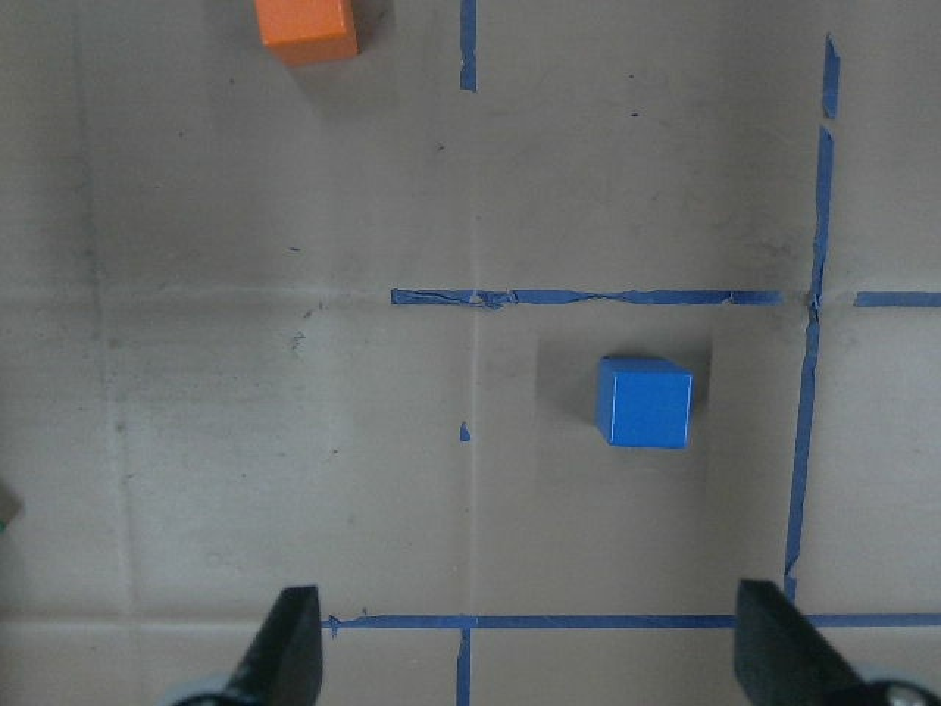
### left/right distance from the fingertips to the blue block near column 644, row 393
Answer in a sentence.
Relative to the jaws, the side-to-side position of the blue block near column 644, row 393 is 9.3 cm to the right.

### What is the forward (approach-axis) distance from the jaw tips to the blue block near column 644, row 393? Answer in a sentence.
Moving straight along its axis, the tool tip reaches the level of the blue block near column 644, row 393 after 26.3 cm.

